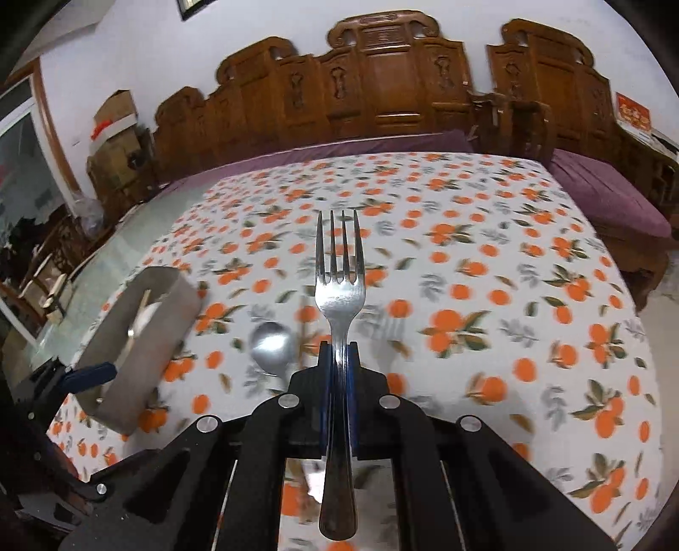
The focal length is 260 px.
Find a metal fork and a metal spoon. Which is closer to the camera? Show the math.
Metal fork: pixel (340, 301), depth ~ 13.4 cm
Metal spoon: pixel (272, 341), depth ~ 21.5 cm
Compare the depths: 13.4 < 21.5
Answer: metal fork
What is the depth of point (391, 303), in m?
0.239
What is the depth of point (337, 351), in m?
0.119
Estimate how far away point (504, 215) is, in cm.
29.5
